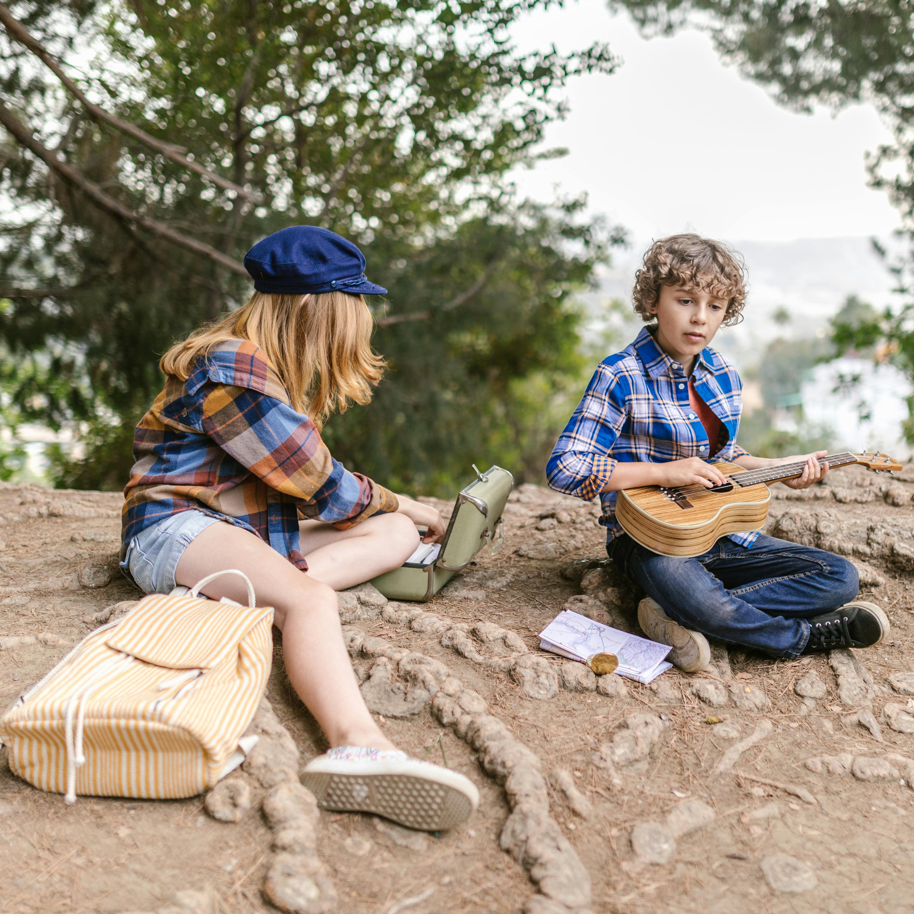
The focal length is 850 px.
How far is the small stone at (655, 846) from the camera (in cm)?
184.8
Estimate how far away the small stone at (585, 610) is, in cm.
287.9
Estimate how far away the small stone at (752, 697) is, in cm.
244.7
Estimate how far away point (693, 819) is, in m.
1.94
